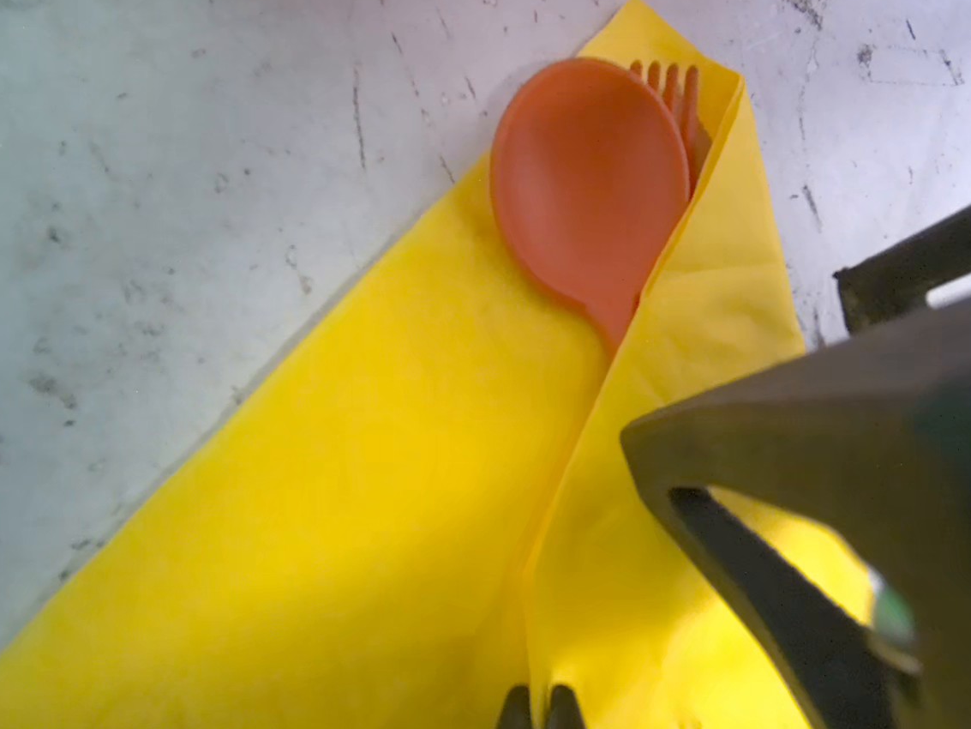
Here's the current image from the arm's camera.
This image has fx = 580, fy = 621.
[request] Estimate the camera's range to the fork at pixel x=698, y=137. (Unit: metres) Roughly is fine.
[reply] I'd estimate 0.12 metres.
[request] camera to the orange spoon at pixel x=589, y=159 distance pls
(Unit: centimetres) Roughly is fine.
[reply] Its depth is about 11 centimetres.
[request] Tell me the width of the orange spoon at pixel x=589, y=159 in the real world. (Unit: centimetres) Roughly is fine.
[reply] 4 centimetres
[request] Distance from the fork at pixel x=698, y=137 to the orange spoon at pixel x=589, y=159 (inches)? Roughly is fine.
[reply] roughly 1 inch
